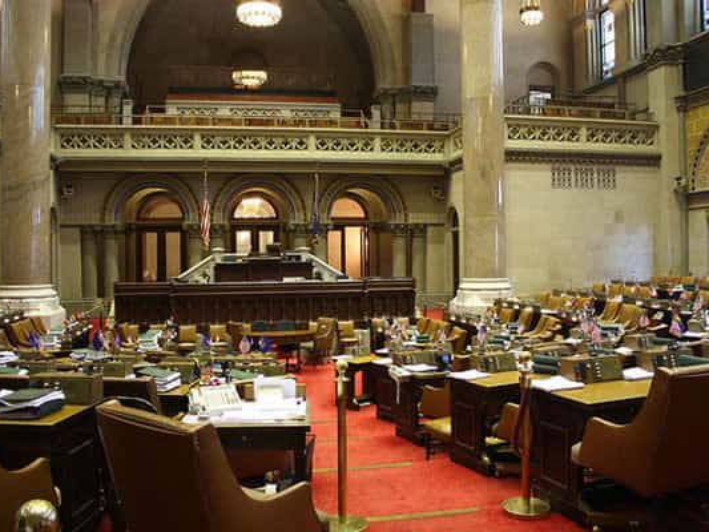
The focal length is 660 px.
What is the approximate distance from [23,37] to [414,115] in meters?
13.7

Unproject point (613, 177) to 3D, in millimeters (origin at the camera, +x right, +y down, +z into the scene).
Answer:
(7279, -2483, 18783)

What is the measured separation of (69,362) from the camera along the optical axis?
5934 mm

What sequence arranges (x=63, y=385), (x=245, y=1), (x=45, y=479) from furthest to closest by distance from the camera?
(x=245, y=1), (x=63, y=385), (x=45, y=479)

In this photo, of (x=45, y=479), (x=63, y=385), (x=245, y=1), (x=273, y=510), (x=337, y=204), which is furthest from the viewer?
(x=337, y=204)

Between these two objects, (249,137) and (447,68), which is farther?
(447,68)

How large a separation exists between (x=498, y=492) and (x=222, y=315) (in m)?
9.74

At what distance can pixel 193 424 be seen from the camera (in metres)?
2.33

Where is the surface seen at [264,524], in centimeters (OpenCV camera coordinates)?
(-35, 101, 259)

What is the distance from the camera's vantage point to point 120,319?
13.7 meters

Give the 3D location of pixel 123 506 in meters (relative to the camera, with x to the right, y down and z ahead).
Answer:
(-0.94, 0.98, 2.68)

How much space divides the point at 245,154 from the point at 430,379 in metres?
12.8

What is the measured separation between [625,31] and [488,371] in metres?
20.0

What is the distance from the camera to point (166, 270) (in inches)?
874

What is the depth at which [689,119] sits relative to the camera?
1902cm

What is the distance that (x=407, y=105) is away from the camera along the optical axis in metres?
23.5

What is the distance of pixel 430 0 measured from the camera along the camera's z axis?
23565mm

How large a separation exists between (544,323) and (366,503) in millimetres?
5607

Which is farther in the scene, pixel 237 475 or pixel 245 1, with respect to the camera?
pixel 245 1

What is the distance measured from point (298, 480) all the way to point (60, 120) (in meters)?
17.1

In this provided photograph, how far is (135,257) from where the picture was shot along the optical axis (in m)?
21.6

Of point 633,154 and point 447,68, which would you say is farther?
point 447,68

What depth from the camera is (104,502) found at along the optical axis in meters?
4.51
